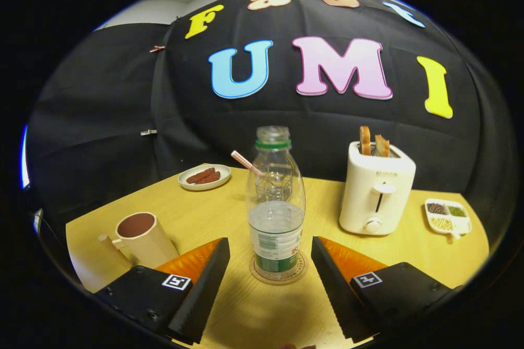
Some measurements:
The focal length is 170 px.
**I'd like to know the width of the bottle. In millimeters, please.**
55

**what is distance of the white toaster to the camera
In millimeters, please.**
227

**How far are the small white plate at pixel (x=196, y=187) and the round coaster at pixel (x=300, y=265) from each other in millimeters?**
434

